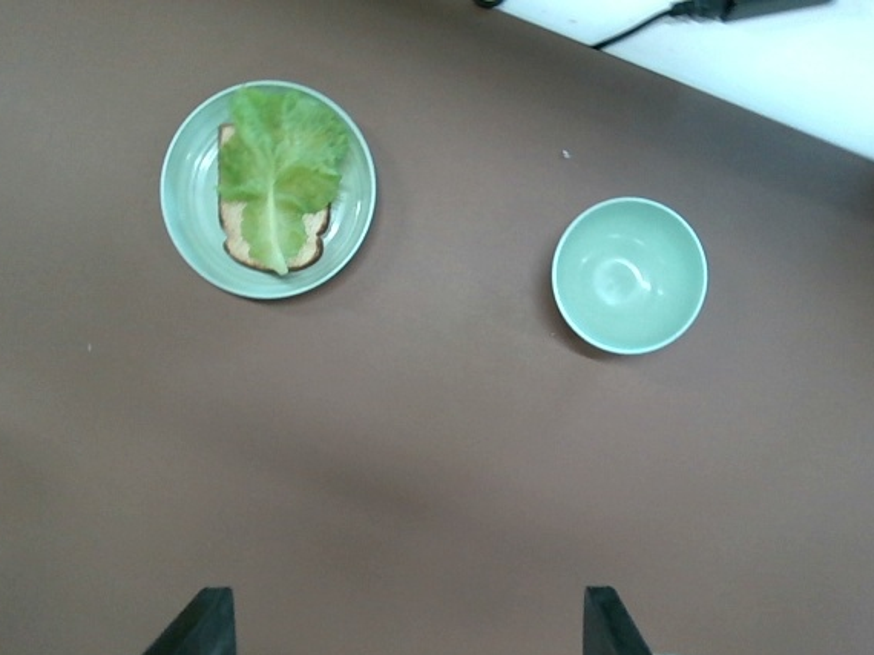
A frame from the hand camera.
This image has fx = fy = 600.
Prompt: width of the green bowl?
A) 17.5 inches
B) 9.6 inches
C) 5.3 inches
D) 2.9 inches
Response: C)

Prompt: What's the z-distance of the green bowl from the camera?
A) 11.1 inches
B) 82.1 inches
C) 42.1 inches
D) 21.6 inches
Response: D)

